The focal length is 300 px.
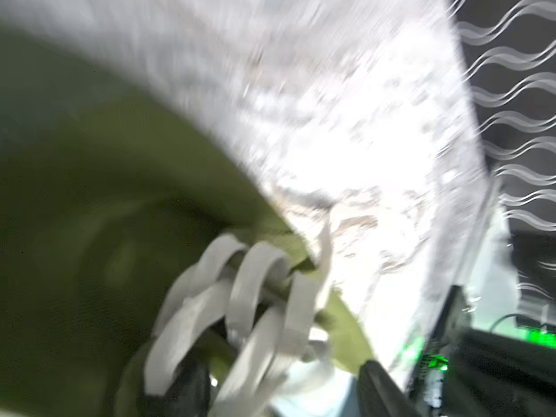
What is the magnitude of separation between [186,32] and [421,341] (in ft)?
1.08

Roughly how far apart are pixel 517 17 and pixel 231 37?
0.36m

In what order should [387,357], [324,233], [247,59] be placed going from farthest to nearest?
[387,357], [324,233], [247,59]

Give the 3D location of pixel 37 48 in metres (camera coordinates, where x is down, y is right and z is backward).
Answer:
(-0.053, -0.086, -0.110)

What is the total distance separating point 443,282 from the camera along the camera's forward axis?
0.34m

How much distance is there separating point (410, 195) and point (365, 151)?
80mm

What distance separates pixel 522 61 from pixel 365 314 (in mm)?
346

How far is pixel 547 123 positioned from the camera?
0.37 m

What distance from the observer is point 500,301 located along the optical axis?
1.567ft

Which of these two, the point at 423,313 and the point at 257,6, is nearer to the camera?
the point at 257,6

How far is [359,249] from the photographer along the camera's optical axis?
235 mm

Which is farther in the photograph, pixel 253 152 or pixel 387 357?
pixel 387 357

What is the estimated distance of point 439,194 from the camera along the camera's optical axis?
0.32 metres

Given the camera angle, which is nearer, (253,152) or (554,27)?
(253,152)

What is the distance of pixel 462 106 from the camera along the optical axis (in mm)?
357

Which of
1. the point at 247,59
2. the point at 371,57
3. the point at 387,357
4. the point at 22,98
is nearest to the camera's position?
the point at 22,98

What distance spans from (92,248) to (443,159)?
1.100 ft

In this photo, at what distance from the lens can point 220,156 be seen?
0.513 ft

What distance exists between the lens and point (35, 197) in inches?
4.37

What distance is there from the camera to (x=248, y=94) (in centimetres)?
16.7

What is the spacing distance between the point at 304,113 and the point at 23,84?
0.14m

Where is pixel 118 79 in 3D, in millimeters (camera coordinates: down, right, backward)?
(-50, -66, -127)

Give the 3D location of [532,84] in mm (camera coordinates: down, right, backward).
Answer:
(-141, 310, -356)
